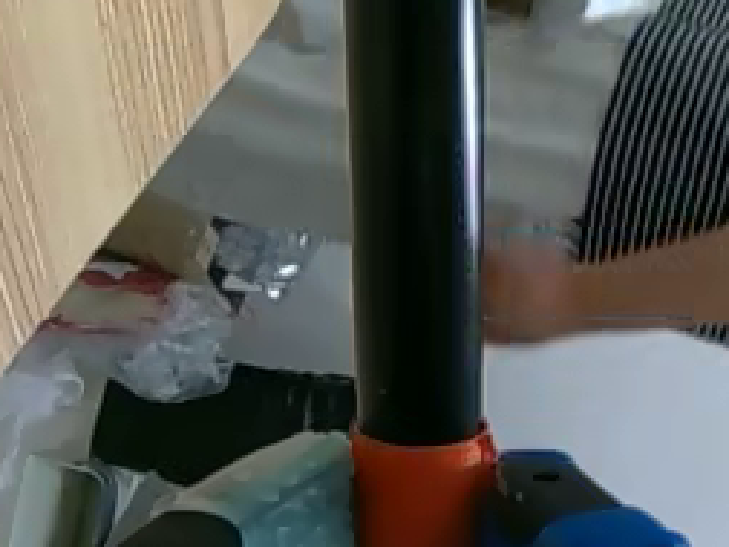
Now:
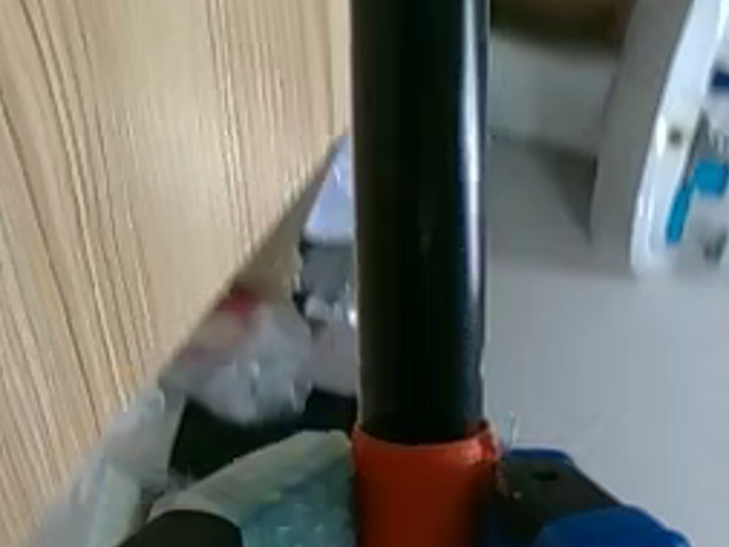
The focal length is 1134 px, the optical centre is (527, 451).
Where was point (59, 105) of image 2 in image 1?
out of view
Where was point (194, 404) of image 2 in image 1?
[114, 387]
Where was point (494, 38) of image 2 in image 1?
hidden
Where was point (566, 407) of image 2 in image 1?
[494, 374]
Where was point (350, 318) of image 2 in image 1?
[271, 293]
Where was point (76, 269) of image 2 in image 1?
out of view
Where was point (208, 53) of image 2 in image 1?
out of view
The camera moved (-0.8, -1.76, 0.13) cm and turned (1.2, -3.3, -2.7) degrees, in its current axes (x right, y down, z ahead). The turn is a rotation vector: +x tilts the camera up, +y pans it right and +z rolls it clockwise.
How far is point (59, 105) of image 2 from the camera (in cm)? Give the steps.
Same point in image 1: out of view, so can't triangulate
Estimated depth ≈ 25.1 cm
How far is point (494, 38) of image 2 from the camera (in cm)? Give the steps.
Same point in image 1: hidden, so can't triangulate
Estimated depth ≈ 208.1 cm
